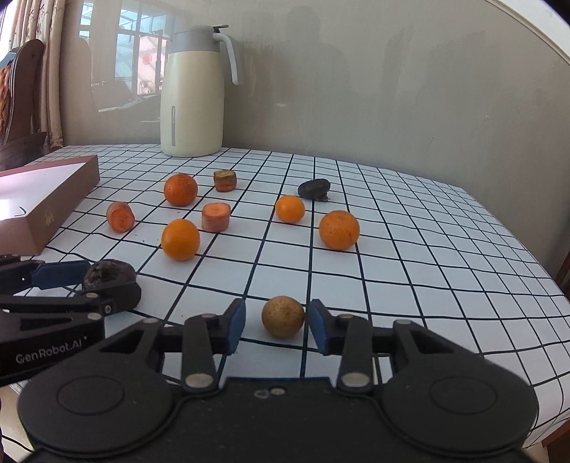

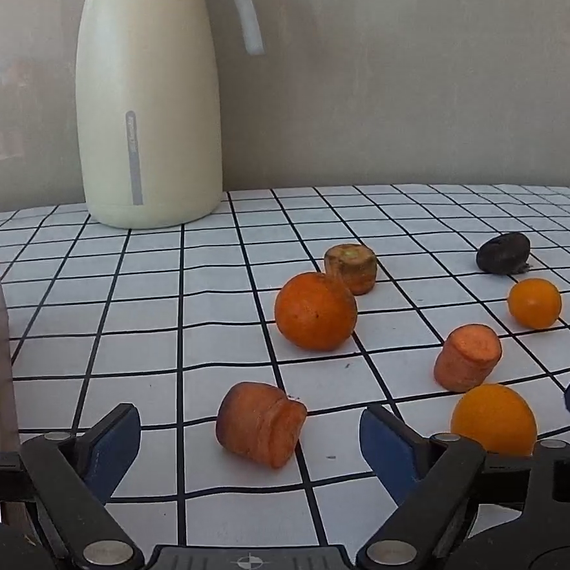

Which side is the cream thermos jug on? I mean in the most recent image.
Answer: Left.
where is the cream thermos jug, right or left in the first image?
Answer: Left.
